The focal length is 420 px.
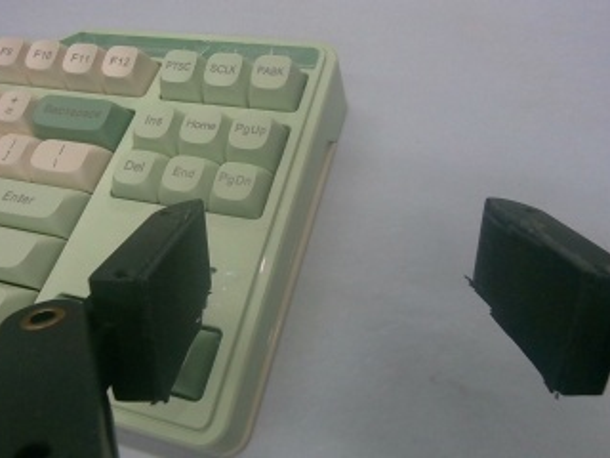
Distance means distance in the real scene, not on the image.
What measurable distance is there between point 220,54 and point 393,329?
0.119 m

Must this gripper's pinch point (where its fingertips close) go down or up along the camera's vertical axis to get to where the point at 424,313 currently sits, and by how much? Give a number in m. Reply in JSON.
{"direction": "down", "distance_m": 0.022}

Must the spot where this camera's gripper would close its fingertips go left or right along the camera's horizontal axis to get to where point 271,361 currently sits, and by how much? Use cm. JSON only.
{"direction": "left", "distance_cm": 2.2}

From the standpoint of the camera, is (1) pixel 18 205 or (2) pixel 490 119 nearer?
(1) pixel 18 205

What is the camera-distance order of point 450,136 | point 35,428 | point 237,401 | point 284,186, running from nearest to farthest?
point 35,428 → point 237,401 → point 284,186 → point 450,136

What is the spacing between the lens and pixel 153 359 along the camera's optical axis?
0.072m

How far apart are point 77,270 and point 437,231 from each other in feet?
0.408

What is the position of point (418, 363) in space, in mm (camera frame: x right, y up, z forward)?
(36, -43, 131)

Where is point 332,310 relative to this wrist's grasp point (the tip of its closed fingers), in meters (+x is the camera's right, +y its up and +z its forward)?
(-0.002, -0.022, 0.031)

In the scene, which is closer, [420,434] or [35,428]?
[35,428]

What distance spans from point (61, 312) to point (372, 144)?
140 millimetres

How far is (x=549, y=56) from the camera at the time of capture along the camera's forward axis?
19.3 cm

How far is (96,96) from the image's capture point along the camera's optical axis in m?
0.170

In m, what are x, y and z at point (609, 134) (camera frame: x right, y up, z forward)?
(0.125, 0.039, 0.166)

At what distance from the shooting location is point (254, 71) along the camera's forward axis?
0.152 metres

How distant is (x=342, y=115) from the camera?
0.184m

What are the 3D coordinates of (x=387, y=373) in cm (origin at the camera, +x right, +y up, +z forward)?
(2.6, -4.6, 13.0)

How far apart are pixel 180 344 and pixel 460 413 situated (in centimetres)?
8.7

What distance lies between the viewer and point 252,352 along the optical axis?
0.119m

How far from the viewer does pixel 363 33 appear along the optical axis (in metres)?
0.219

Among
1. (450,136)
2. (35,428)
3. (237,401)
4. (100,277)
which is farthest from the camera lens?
(450,136)

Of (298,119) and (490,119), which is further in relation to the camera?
(490,119)

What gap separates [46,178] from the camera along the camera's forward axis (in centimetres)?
15.2

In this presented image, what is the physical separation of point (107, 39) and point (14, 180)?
0.079 m

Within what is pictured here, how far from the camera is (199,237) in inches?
3.72

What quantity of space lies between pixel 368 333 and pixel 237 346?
4.5 centimetres

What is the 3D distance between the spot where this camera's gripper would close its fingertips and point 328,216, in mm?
52
